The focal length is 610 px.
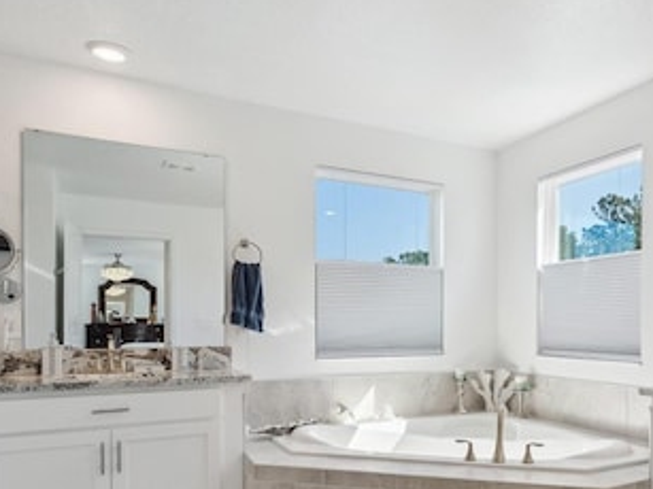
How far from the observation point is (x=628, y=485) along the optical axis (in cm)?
215

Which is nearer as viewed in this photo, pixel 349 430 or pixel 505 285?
pixel 349 430

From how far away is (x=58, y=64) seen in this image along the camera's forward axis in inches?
135

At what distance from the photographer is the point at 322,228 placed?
3.90 meters

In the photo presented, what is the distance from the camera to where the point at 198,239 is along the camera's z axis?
356 centimetres

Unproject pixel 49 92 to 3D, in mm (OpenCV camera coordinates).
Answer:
(-1273, -710, 3422)

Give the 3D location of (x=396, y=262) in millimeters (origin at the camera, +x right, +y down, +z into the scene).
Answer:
(485, 127, 4046)

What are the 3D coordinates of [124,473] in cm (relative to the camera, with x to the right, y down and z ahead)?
(-85, 102, 287)

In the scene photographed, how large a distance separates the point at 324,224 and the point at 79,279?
4.41 feet

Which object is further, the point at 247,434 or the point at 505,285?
the point at 505,285

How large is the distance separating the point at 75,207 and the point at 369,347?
69.2 inches

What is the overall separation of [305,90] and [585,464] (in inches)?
94.3

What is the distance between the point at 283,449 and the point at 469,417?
4.12 feet

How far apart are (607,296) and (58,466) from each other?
9.20 ft

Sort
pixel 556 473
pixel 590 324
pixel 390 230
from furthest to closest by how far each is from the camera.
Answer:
pixel 390 230 → pixel 590 324 → pixel 556 473

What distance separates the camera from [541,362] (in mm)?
3686

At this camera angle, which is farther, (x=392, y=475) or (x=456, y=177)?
(x=456, y=177)

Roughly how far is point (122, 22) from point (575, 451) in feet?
9.51

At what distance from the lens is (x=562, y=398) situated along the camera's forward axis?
343cm

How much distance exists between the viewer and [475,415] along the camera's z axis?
3651mm

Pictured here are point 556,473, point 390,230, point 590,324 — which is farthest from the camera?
point 390,230

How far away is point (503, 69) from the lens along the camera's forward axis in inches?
117

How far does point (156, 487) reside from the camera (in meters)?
2.90
